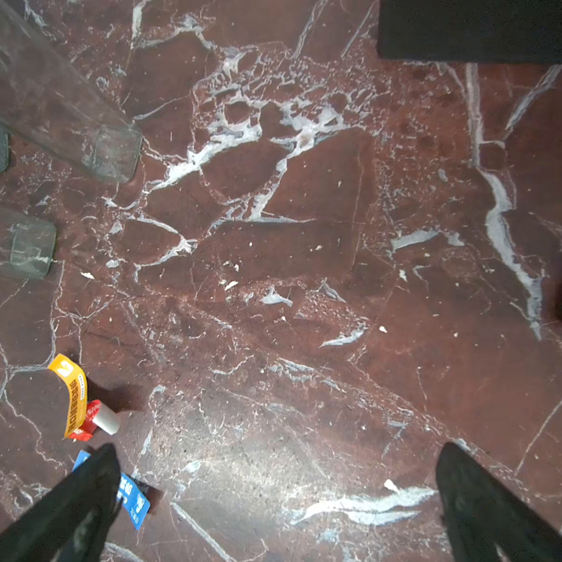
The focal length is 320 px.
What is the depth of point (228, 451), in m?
0.252
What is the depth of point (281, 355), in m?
0.251
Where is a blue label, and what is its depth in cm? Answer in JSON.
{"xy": [137, 505], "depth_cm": 25.6}
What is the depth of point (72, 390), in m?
0.287
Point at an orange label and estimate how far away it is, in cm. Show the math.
Pixel: (61, 366)
Endpoints: (63, 354), (79, 426)
Size in the image = √((79 - 63)² + (426 - 354)²) = 74 px
Real size ≈ 6.5 cm
Distance = focal length × real size / size in the image = 320 × 6.5 / 74 = 28.1 cm
